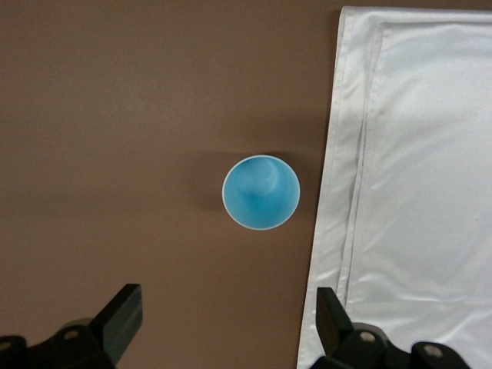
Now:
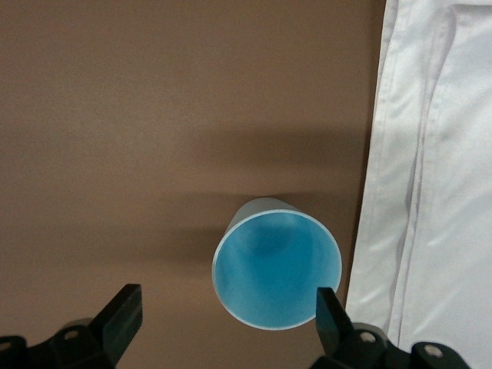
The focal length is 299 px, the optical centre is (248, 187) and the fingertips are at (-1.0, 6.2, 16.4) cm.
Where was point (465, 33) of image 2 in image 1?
[388, 42]
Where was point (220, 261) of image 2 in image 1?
[227, 189]
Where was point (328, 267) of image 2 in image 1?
[295, 195]
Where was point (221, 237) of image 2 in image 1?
[225, 175]
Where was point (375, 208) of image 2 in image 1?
[334, 162]
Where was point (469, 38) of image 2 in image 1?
[391, 45]
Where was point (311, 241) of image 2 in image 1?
[286, 181]
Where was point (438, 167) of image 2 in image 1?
[377, 134]
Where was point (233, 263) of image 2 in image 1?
[236, 196]
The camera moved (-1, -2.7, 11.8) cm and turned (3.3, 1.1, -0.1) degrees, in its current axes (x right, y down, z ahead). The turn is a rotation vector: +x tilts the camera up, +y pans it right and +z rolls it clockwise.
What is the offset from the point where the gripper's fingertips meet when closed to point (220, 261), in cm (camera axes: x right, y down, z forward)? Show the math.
Same point in image 1: (227, 189)
Lens distortion: small
With the camera's turn undone = (227, 189) rotated by (-3.3, -1.1, 0.1) degrees = (221, 206)
Shift in y = 206 - 261 = -55 px
Pixels from centre = 206 - 187 = 19 px
Depth = (focal length * move down - pixels from centre * move ahead) / shift = (299 * (-2.7) - 19 * 11.8) / (-55) = (-807.3 - 224.2) / (-55) = -1031.5 / (-55) = 18.8 cm
Right of the camera = (x - centre x) * depth / focal length = (220 - 248) * 18.8 / 299 = -1.8 cm
Down from the camera = (y - centre y) * depth / focal length = (261 - 187) * 18.8 / 299 = 4.7 cm
From the fingertips = (right, down, depth) - fingertips = (-1.8, 4.7, 18.8) - (-1.0, 6.2, 16.4) = (-0.8, -1.5, 2.4) cm
If I closed now, would that point be between the fingertips? no
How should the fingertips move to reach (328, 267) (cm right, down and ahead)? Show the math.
Same point in image 1: (295, 195)
Lens distortion: small
With the camera's turn undone = (295, 195) rotated by (-3.3, -1.1, 0.1) degrees = (289, 212)
Shift in y = 212 - 267 = -55 px
Pixels from centre = 212 - 187 = 25 px
Depth = (focal length * move down - pixels from centre * move ahead) / shift = (299 * (-2.7) - 25 * 11.8) / (-55) = (-807.3 - 295) / (-55) = -1102.3 / (-55) = 20.0 cm
Right of the camera = (x - centre x) * depth / focal length = (328 - 248) * 20.0 / 299 = 5.4 cm
Down from the camera = (y - centre y) * depth / focal length = (267 - 187) * 20.0 / 299 = 5.4 cm
From the fingertips = (right, down, depth) - fingertips = (5.4, 5.4, 20.0) - (-1.0, 6.2, 16.4) = (6.4, -0.8, 3.6) cm
If I closed now, would that point be between the fingertips? no
